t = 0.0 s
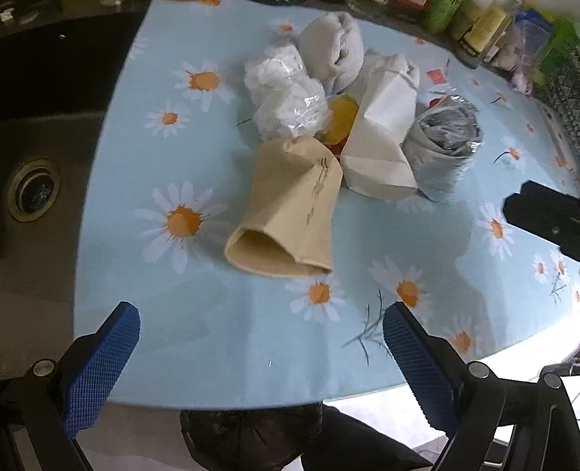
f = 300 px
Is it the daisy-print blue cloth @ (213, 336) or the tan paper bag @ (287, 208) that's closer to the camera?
The tan paper bag
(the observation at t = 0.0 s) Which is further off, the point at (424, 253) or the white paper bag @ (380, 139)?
The point at (424, 253)
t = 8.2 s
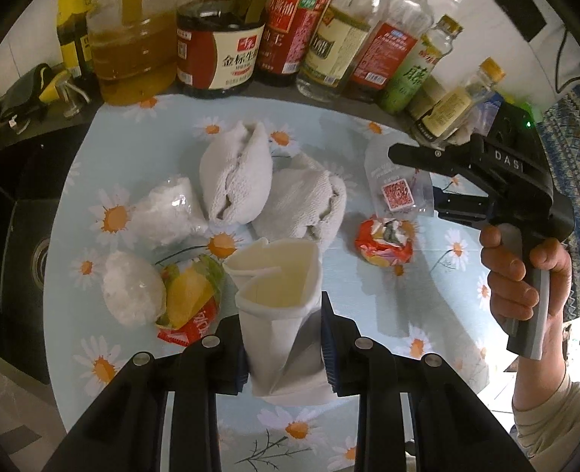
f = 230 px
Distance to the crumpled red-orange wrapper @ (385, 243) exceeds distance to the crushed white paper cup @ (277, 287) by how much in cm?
11.8 centimetres
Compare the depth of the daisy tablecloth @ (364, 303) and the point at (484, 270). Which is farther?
The point at (484, 270)
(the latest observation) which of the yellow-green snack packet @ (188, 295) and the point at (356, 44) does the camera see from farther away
The point at (356, 44)
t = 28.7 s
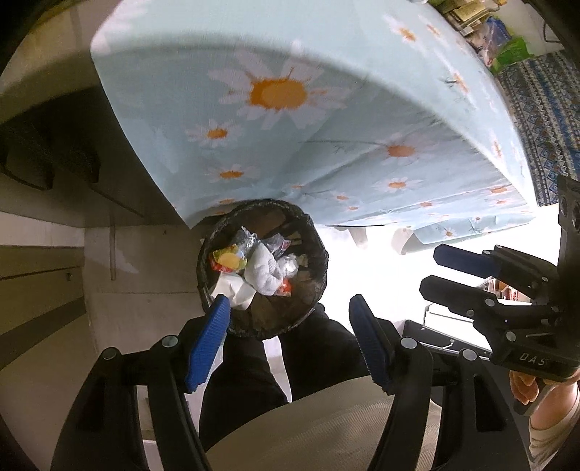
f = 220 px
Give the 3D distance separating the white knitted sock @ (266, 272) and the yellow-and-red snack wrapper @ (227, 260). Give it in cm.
7.9 centimetres
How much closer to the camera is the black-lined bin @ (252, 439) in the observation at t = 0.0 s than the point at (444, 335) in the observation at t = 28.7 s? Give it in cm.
37.4 centimetres
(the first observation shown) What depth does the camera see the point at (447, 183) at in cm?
23.2 centimetres
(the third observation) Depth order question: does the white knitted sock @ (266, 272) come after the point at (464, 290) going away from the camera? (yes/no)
Yes
